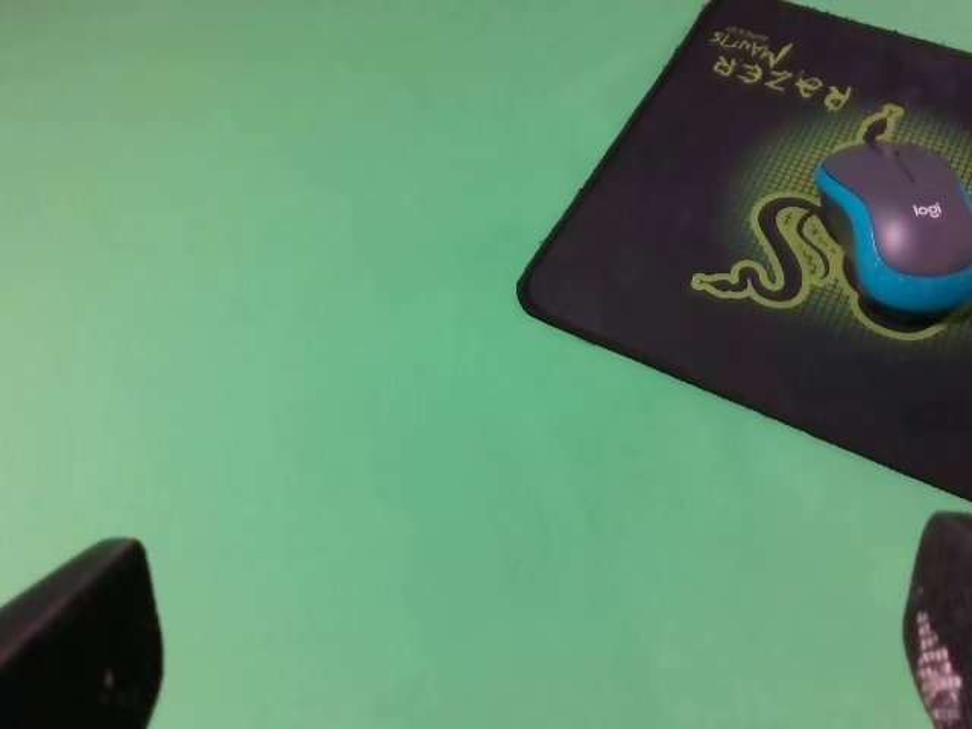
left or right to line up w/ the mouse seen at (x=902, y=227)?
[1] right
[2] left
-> [1] right
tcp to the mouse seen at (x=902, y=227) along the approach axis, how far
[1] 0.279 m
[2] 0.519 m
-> [1] 0.279 m
